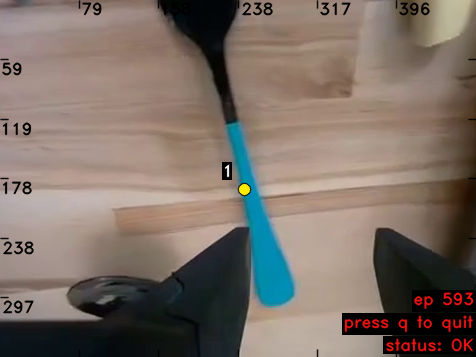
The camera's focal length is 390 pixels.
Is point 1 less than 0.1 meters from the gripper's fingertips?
yes

